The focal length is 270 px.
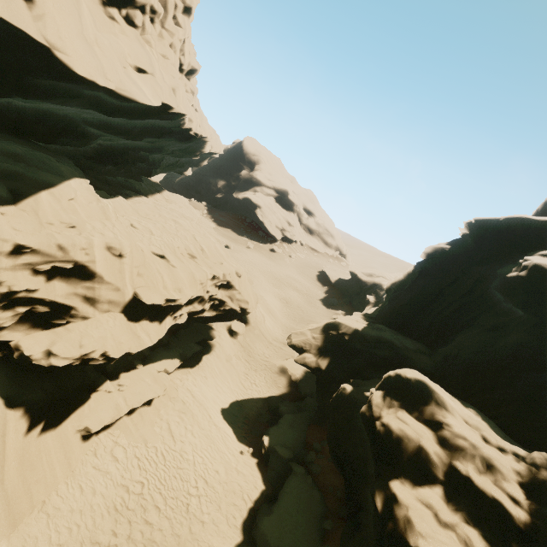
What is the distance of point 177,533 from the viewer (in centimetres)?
1034

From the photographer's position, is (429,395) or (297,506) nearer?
(429,395)

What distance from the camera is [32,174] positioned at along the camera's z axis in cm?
1173

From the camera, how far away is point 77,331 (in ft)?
34.3

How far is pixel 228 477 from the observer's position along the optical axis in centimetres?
1302

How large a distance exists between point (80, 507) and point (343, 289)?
42.3 meters

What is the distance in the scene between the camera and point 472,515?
24.6 feet

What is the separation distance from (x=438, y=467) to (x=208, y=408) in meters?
12.2

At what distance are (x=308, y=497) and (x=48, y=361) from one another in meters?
12.3

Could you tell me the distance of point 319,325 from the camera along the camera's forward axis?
20.6m

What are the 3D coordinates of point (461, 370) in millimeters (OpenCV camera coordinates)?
(9001, 4633, 13062)

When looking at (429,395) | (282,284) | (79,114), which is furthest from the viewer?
(282,284)

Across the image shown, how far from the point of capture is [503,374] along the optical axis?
11.9 m

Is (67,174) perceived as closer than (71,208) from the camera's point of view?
No

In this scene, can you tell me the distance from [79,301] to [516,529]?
15652 millimetres

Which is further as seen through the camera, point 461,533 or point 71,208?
point 71,208

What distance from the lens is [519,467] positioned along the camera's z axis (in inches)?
321

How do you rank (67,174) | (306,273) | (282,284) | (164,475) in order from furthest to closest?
(306,273)
(282,284)
(67,174)
(164,475)

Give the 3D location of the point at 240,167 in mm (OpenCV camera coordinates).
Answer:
(-8602, -27818, 71500)

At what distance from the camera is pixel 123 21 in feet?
38.2

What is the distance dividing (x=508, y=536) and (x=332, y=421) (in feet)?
25.7

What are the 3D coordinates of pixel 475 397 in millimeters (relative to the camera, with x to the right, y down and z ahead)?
(8961, 5475, 12125)

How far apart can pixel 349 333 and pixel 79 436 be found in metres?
15.3
